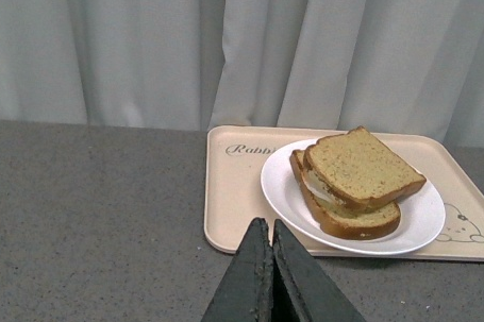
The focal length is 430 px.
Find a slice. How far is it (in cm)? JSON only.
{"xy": [353, 164], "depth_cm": 51.0}
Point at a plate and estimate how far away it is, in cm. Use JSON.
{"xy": [421, 222], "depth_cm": 49.7}
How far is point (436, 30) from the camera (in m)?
0.59
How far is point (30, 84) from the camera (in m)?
0.65
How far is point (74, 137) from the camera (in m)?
0.65
